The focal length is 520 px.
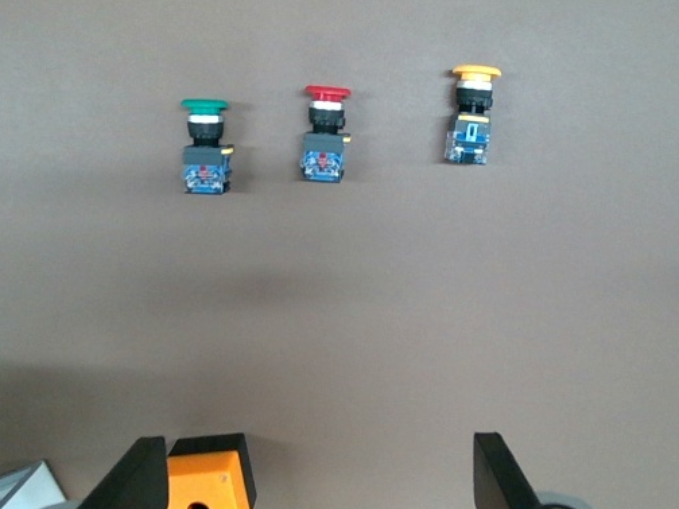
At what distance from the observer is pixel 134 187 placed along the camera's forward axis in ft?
1.551

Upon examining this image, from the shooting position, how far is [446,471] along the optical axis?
525 millimetres

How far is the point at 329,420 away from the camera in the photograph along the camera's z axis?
0.517m

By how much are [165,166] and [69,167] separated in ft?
0.285

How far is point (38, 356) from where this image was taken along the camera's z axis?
0.515 metres

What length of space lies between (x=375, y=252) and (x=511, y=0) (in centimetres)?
23.9

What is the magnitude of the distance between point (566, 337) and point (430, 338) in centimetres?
12.9

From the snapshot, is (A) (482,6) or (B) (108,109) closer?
(A) (482,6)

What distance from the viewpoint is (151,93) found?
0.452 m

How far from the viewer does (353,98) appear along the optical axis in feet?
1.459

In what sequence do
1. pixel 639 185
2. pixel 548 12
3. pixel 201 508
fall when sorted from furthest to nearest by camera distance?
pixel 201 508, pixel 639 185, pixel 548 12

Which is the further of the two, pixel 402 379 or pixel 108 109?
pixel 402 379

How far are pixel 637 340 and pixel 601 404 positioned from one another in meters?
0.073

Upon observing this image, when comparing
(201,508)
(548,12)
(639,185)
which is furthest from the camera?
(201,508)

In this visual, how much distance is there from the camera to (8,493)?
19.38 inches

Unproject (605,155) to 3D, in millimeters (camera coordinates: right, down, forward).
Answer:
(232, -86, 445)

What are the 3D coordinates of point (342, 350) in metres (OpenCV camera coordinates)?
(0.004, 0.092, 0.499)

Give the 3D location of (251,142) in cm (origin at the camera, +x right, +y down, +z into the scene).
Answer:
(-7.7, -9.8, 45.8)

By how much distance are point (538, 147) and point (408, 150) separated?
0.112 m

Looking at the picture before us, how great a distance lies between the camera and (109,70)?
449mm

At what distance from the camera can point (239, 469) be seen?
1.619 feet

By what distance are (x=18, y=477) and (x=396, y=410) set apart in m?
0.387

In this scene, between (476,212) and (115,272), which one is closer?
(476,212)
